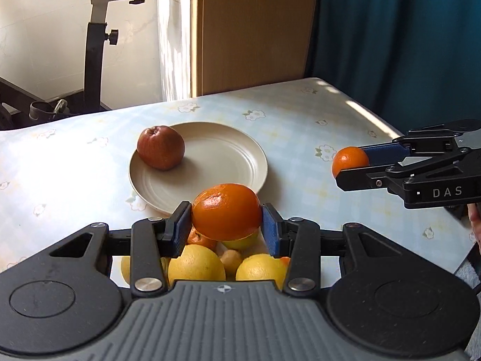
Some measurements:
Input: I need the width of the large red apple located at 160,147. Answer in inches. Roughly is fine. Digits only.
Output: 3
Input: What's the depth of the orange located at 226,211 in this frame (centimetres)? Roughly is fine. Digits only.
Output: 14
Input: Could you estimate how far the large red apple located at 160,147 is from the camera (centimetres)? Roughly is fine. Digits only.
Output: 35
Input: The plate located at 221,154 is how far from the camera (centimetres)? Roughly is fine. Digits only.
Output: 41
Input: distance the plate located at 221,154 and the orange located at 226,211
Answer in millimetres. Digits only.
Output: 271
